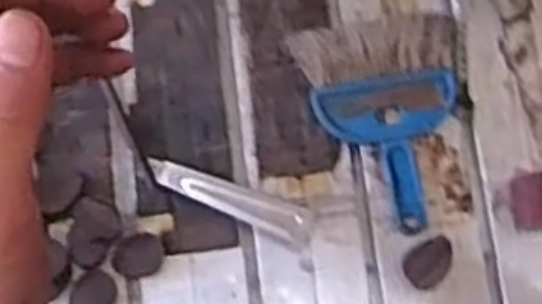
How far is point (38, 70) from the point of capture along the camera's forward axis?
26.9cm

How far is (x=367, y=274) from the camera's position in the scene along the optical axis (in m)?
0.82

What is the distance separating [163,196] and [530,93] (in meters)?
0.33

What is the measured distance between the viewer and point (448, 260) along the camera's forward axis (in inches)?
31.99

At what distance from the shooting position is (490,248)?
823mm

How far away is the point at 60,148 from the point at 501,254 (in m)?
0.39

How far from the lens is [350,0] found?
87.4cm

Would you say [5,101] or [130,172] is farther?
[130,172]

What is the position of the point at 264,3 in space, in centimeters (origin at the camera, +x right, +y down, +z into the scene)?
(-0.6, -13.3, 86.3)

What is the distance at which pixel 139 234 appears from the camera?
80.9cm

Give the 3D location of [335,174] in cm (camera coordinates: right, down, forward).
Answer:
(5.5, 1.9, 83.2)

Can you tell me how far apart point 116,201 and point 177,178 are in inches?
2.28

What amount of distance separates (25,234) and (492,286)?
0.60m

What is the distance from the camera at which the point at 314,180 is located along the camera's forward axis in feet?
2.73

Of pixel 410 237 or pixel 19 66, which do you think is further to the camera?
pixel 410 237

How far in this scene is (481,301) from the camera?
0.81m

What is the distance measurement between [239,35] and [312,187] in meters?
0.15

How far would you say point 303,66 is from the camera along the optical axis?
33.09 inches

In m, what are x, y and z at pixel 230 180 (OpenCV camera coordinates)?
(-0.035, 0.024, 0.829)

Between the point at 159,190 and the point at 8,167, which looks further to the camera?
the point at 159,190

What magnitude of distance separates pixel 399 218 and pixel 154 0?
29.1cm
